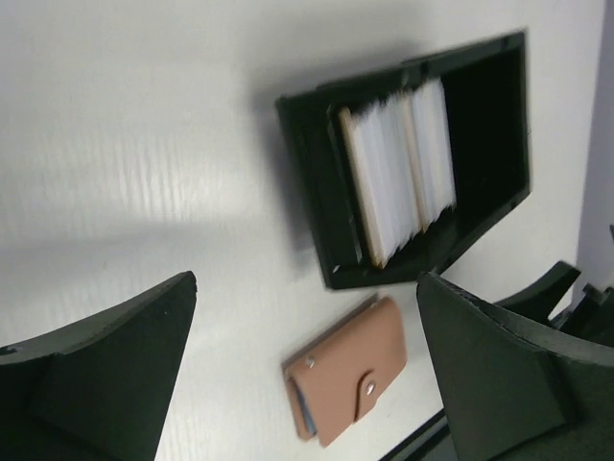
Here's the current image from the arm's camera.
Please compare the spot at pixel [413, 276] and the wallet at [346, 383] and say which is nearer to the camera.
the spot at pixel [413, 276]
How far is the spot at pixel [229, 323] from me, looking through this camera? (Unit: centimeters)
~22.7 centimeters
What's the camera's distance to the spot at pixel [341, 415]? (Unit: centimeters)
~27.6 centimeters
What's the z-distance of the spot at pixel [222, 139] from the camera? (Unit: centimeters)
~20.6 centimeters
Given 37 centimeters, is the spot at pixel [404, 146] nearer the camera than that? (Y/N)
Y
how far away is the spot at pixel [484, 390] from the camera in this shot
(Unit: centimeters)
~9.2 centimeters
